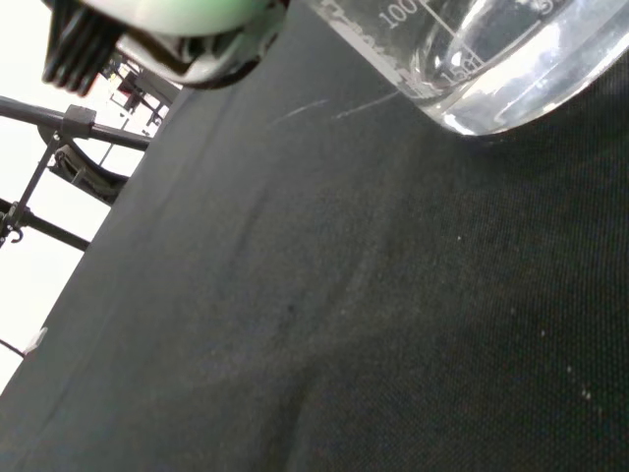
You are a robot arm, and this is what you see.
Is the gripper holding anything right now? I can't tell for sure, since only part of the green, white and black thing at the top edge is in view and nothing is clearly held by it.
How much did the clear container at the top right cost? I can't tell from the photo what the clear container cost.
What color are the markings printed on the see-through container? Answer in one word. White
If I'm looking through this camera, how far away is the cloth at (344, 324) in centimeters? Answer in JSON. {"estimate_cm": 14.7}
